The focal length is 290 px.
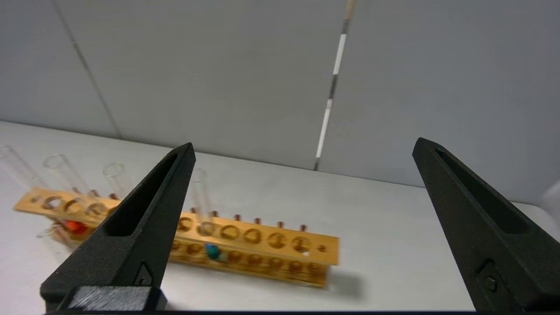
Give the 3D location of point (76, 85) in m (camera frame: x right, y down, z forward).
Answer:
(-0.362, -0.133, 0.497)

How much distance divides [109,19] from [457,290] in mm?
629

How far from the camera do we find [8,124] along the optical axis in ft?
1.95

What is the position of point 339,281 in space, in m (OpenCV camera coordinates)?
(0.082, 0.172, 0.406)

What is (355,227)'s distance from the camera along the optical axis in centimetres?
46.8

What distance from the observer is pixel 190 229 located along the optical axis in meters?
0.35

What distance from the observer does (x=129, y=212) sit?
0.287 ft

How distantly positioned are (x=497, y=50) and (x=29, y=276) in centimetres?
67.1

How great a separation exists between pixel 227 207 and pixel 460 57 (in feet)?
1.30

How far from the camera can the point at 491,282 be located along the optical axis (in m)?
0.08

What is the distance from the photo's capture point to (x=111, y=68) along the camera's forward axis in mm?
457

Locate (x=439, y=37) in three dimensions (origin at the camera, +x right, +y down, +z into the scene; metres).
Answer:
(0.189, -0.149, 0.340)

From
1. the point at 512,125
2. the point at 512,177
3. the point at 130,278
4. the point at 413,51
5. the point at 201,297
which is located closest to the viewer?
the point at 130,278

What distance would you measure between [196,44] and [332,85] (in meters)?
0.20

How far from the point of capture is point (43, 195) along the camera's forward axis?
0.37 metres

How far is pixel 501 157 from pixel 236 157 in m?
0.46

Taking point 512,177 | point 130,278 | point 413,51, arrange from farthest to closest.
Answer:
point 512,177
point 413,51
point 130,278

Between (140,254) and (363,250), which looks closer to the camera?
(140,254)

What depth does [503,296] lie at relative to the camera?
73 millimetres

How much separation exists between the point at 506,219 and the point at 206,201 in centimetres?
26.7

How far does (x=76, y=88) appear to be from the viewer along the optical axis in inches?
19.78

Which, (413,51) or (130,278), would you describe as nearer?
(130,278)
